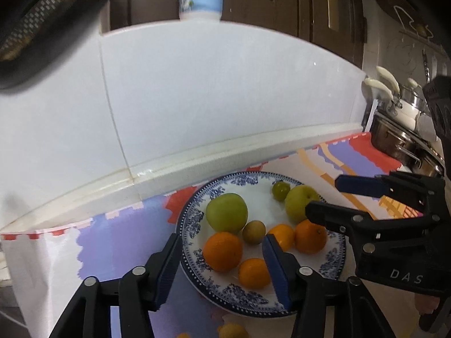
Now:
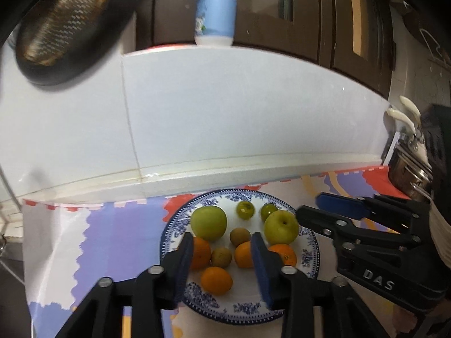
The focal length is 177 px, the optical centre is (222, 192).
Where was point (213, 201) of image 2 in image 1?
[220, 189]
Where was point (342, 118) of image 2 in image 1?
[327, 90]
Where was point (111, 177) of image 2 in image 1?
[97, 185]
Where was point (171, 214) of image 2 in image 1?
[178, 213]
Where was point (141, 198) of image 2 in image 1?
[136, 202]
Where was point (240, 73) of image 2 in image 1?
[234, 48]
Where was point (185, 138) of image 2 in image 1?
[179, 124]
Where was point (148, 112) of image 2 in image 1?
[135, 98]
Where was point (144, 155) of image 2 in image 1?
[133, 151]
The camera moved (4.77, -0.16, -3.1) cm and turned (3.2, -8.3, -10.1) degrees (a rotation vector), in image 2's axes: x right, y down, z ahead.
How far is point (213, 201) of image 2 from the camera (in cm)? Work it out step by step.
In image 1: (220, 189)
Lens distortion: small
Without the rotation = (220, 189) rotated by (-3.2, 8.3, 10.1) degrees = (245, 201)
Disparity in x = 245 - 213 = 32 px
Pixels from centre = 245 - 222 = 23 px
Depth = (focal length * move right - pixels from centre * move ahead) / disparity = (177 * 4.77 - 23 * (-3.1)) / 32 = (844.29 - (-71.3)) / 32 = 915.59 / 32 = 28.6 cm
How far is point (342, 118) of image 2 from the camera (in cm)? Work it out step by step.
In image 1: (327, 90)
Lens distortion: too large to triangulate
Depth: about 29.8 cm
